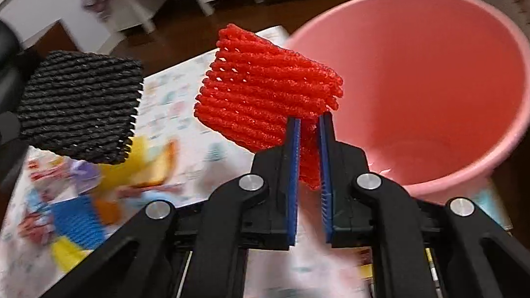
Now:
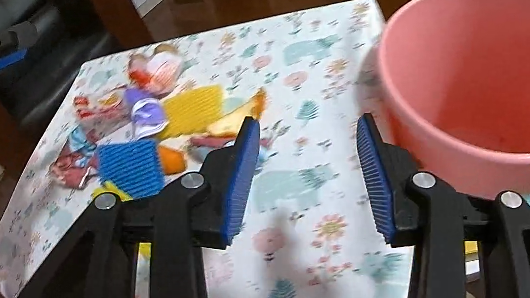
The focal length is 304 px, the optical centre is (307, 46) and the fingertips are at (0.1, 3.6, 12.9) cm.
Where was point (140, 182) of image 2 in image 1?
[85, 233]
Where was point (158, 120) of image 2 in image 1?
[93, 175]
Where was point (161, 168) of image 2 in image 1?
[100, 220]
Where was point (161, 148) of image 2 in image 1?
[97, 202]
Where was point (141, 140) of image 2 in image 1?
[81, 196]
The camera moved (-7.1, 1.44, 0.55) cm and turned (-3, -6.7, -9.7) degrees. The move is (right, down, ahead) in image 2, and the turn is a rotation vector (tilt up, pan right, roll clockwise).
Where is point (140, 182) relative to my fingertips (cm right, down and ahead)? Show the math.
Same point in image 1: (85, 233)
Lens distortion: too large to triangulate
Depth by eye ≈ 22.2 cm
Right of the camera ≈ -15.0 cm
Down from the camera ≈ 12.2 cm
Offset = (right, down, depth) − fingertips = (-15.0, 12.2, 22.2) − (0.1, 3.6, 12.9) = (-15.1, 8.6, 9.3) cm
Between the fingers? no
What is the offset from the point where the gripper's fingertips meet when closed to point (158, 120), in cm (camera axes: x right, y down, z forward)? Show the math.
Same point in image 1: (93, 175)
Lens distortion: too large to triangulate
Depth by eye ≈ 27.3 cm
Right of the camera ≈ -15.0 cm
Down from the camera ≈ 7.5 cm
Offset = (right, down, depth) − fingertips = (-15.0, 7.5, 27.3) − (0.1, 3.6, 12.9) = (-15.1, 3.9, 14.4) cm
Between the fingers? no
